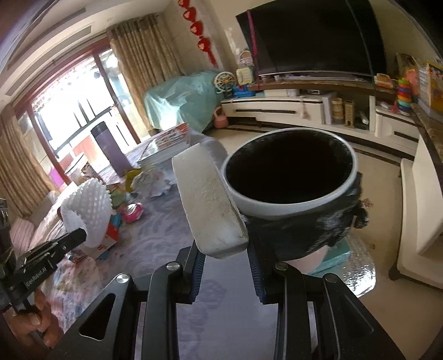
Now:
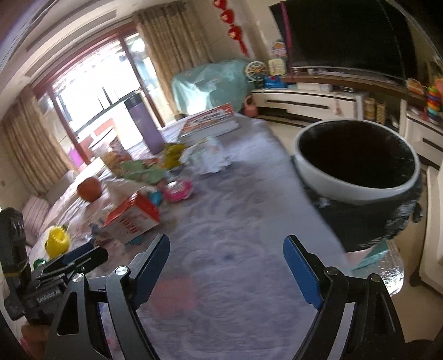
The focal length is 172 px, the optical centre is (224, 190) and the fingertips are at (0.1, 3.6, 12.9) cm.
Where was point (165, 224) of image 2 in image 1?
[124, 241]
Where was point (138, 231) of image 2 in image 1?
[103, 248]
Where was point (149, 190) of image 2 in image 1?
[110, 213]
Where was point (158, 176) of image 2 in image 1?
[119, 200]
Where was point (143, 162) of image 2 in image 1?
[107, 188]
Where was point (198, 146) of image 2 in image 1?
[145, 173]
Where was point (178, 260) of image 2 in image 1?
[130, 270]
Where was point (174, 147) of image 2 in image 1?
[131, 173]
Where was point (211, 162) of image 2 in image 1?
[155, 187]
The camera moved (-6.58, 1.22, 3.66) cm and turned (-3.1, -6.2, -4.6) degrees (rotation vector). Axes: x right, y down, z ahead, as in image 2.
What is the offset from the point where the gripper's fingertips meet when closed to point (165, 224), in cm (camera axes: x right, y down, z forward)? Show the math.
In image 1: (124, 241)
Lens distortion: too large to triangulate
Estimated depth: about 22.8 cm
Right of the camera: about -8.3 cm
Down from the camera: about 4.7 cm
Offset = (right, down, depth) - fingertips = (-8.3, 4.7, 22.8) - (0.1, 3.6, 12.9) = (-8.4, 1.1, 9.9) cm
Is that point where the fingertips would close? no
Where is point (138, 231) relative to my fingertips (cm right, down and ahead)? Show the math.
In image 1: (103, 248)
Lens distortion: too large to triangulate
Estimated depth: about 22.1 cm
Right of the camera: about -12.5 cm
Down from the camera: about 5.9 cm
Offset = (right, down, depth) - fingertips = (-12.5, 5.9, 22.1) - (0.1, 3.6, 12.9) = (-12.6, 2.3, 9.2) cm
Is that point where the fingertips would close? no
